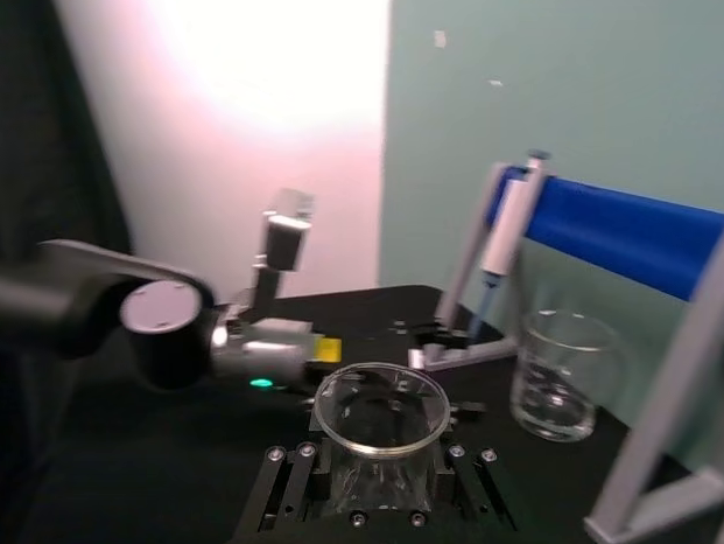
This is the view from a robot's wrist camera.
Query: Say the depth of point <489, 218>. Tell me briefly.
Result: From the lens, point <489, 218> is about 54.6cm away.
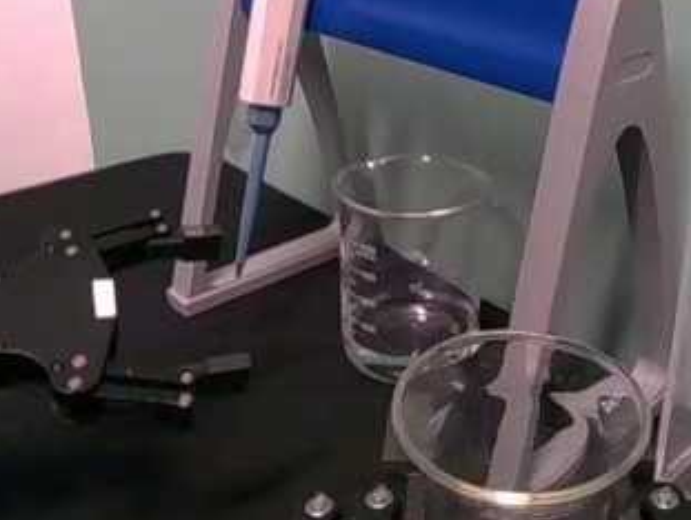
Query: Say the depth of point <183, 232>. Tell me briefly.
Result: From the lens, point <183, 232> is about 43.4cm away.
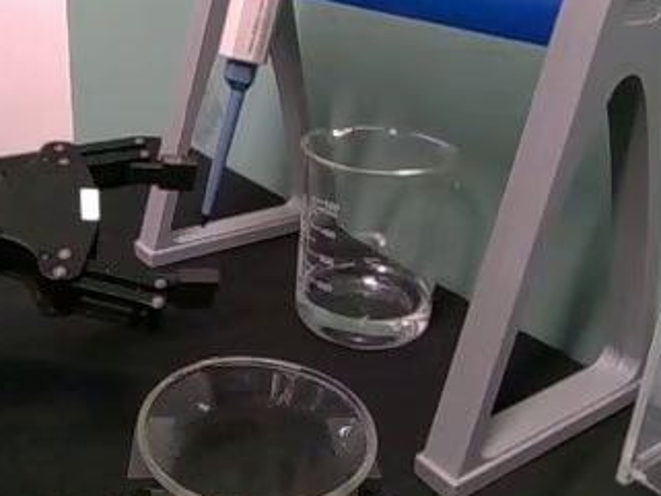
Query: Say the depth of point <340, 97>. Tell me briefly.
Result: From the lens, point <340, 97> is about 65.0cm away.
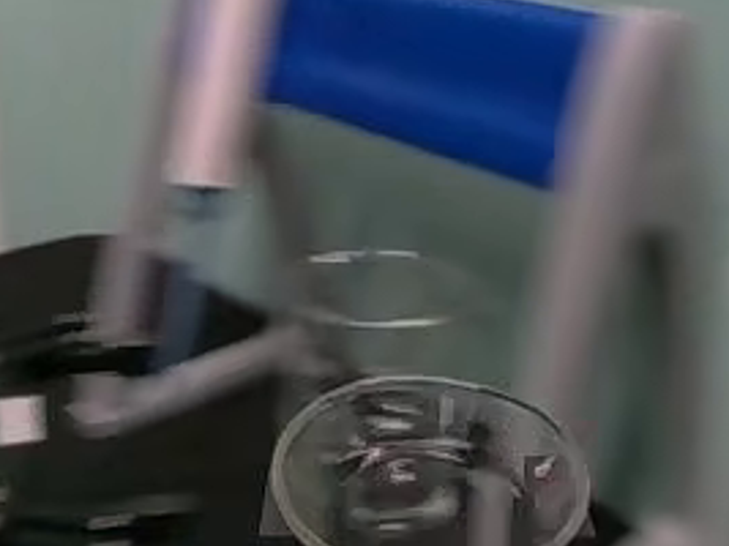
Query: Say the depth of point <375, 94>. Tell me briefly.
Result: From the lens, point <375, 94> is about 47.3cm away.
